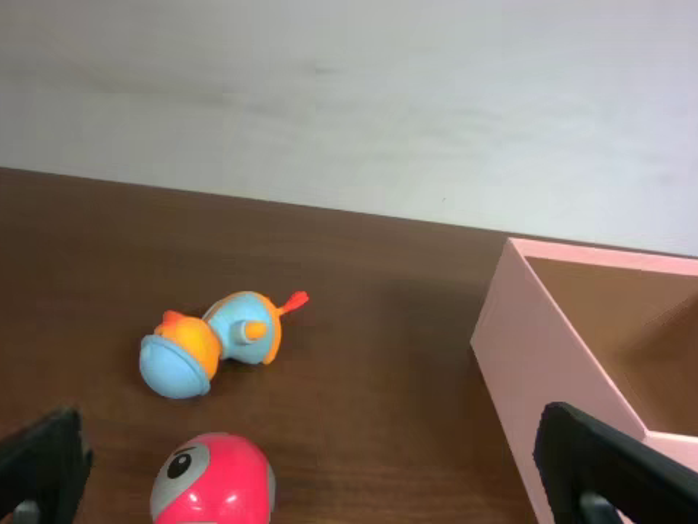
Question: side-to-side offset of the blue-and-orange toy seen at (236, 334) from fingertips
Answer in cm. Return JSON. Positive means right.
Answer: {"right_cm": -5.5}

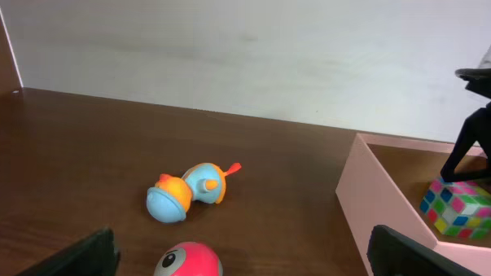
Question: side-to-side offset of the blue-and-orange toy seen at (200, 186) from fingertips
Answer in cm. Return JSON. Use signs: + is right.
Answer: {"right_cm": -5.5}

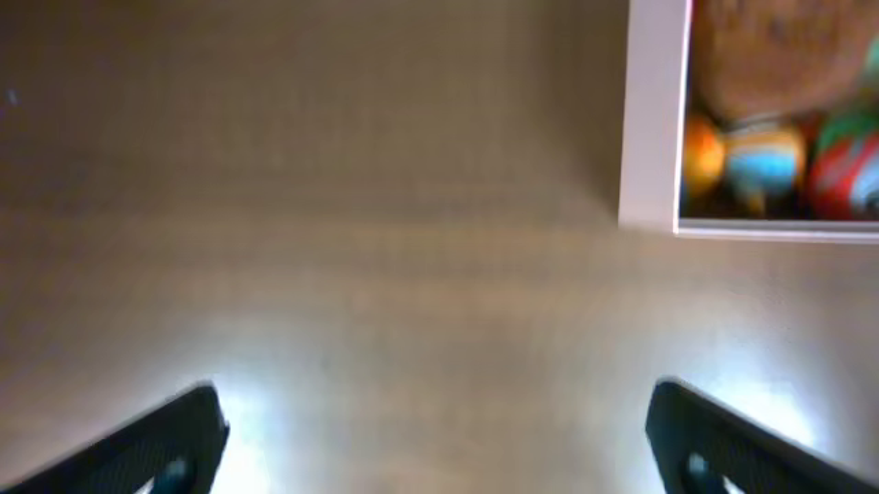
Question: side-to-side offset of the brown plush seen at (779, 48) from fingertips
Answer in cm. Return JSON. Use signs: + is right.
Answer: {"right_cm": 20.8}

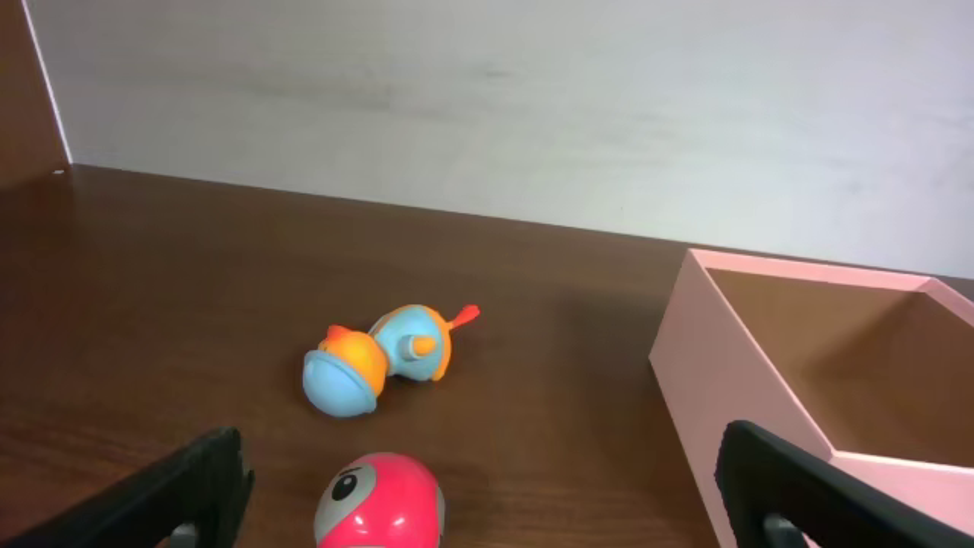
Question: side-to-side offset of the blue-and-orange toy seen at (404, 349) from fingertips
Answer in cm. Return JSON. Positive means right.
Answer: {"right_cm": -5.5}

